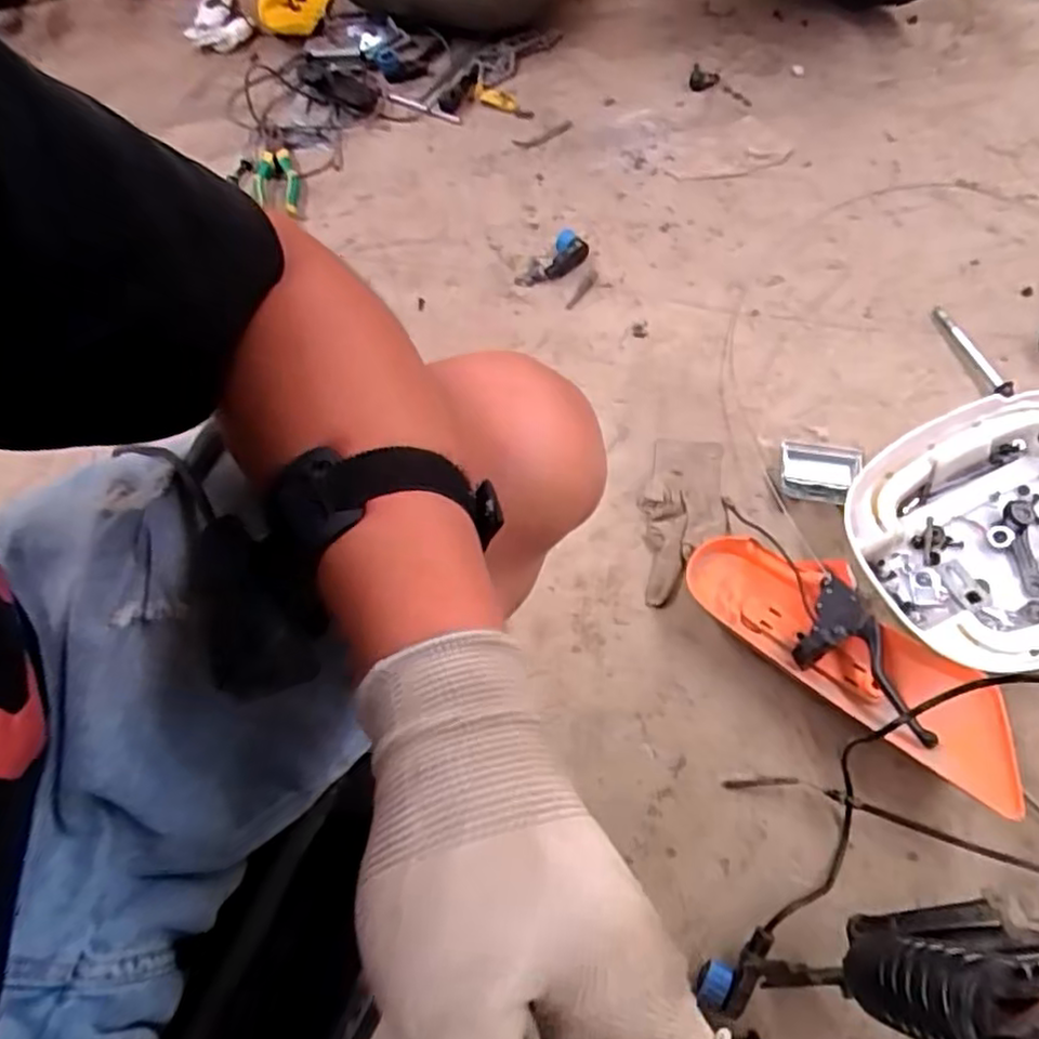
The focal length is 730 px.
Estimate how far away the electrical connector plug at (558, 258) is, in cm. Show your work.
Edge pixels: (574, 230), (519, 285)
True size ~ 10.6 cm
Size in the image = sqrt((574 - 519)**2 + (285 - 230)**2) = 78 px
Distance from the camera = focal length * true size / size in the image = 730 * 10.6 / 78 = 99.2 cm
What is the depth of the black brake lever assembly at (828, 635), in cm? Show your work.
Edge pixels: (792, 647), (937, 738)
True size ~ 16.5 cm
Size in the image = sqrt((937 - 792)**2 + (738 - 647)**2) = 171 px
Distance from the camera = focal length * true size / size in the image = 730 * 16.5 / 171 = 70.4 cm
